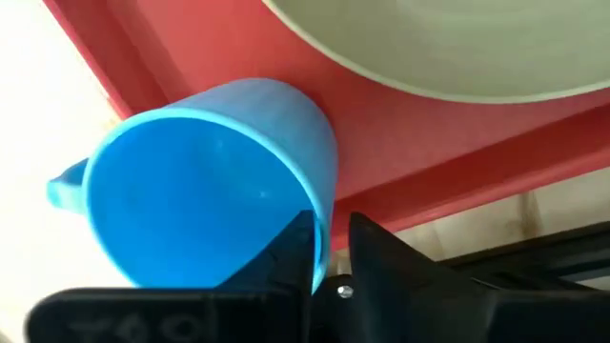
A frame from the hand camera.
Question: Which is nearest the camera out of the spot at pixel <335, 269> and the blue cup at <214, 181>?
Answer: The blue cup at <214, 181>.

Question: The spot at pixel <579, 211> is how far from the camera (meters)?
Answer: 0.180 m.

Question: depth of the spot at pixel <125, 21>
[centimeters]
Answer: 16.6 cm.

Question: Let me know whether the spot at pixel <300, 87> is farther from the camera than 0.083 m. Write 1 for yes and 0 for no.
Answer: 1

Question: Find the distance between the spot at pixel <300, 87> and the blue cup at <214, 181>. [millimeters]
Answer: 68 mm.

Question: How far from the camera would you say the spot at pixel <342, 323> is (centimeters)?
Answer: 20.0 cm.

